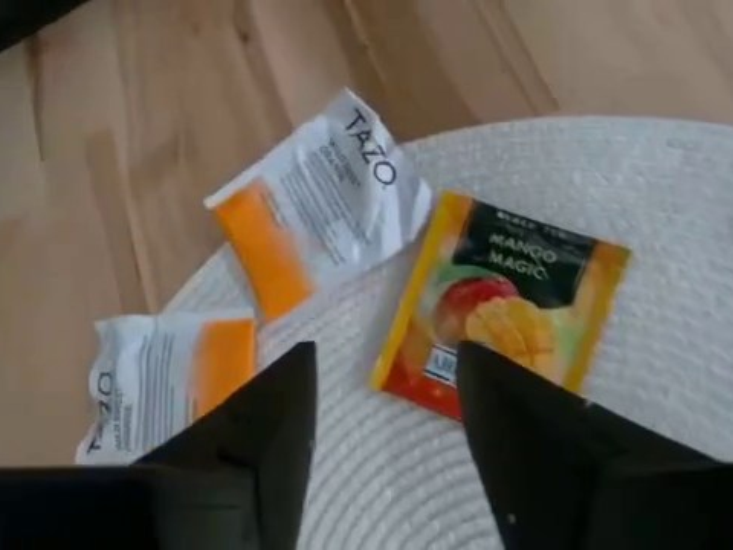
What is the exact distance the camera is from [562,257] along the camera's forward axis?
6.90 inches

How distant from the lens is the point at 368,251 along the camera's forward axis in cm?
19.4

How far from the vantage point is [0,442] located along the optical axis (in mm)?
218

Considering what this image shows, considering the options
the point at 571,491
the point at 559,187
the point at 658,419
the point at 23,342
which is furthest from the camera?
the point at 23,342

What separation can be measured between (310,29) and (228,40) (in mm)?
43

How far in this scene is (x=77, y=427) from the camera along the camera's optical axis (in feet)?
0.69

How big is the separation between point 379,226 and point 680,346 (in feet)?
0.36

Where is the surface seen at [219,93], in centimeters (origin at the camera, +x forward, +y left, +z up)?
(23.1, 7.0, 8.6)

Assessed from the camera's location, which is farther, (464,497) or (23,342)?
(23,342)

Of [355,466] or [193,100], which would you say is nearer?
[355,466]

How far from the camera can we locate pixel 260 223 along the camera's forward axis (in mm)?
206

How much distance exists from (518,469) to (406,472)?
10.4 centimetres

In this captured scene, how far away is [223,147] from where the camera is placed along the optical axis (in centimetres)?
22.3

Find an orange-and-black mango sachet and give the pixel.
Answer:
(501, 306)

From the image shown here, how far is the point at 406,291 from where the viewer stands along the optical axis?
0.19 meters

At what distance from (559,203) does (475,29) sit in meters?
0.08

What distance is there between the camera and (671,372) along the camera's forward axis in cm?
16.1

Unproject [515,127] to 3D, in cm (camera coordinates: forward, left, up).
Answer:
(19.1, -5.7, 5.6)
